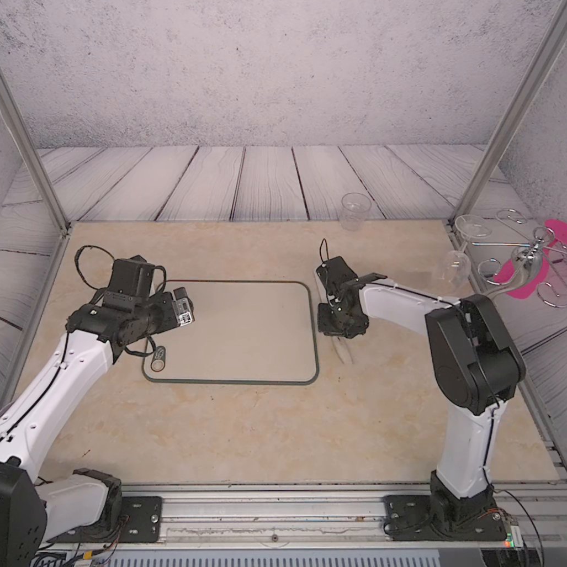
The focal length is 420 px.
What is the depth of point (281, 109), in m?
1.008
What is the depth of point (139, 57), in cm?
91.5
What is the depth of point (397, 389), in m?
0.910
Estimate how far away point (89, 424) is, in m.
0.863
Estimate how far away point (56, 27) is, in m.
0.862
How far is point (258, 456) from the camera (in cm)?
82.1
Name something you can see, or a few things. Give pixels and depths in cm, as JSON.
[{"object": "clear plastic measuring cup", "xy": [355, 205], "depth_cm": 122.1}, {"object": "metal base rail", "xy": [540, 515], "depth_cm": 75.7}]
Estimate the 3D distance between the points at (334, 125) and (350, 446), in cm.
73.4
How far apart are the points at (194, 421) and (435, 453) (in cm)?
48.5
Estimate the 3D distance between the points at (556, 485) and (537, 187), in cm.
61.8
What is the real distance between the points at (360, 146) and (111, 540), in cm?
101.1
